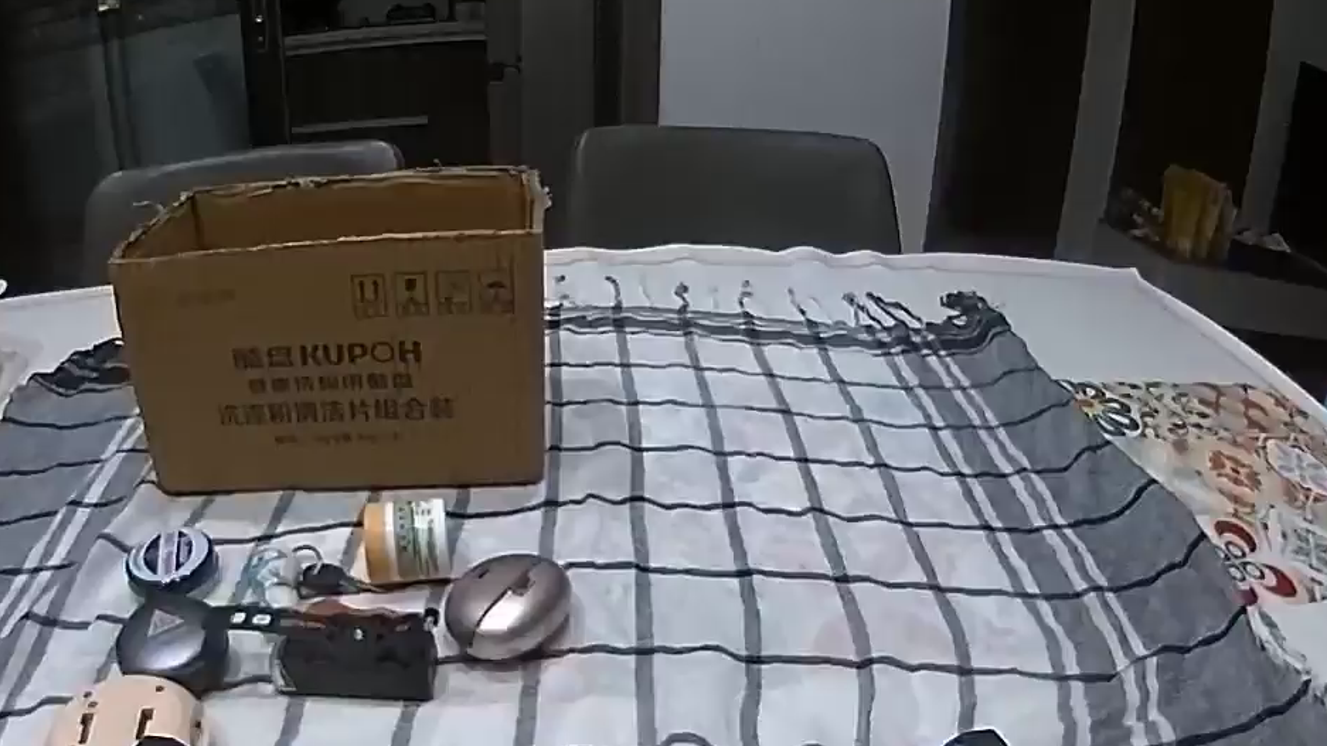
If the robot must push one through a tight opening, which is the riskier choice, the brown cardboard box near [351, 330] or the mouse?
the brown cardboard box
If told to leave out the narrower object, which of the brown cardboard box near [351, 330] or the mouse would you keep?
the brown cardboard box
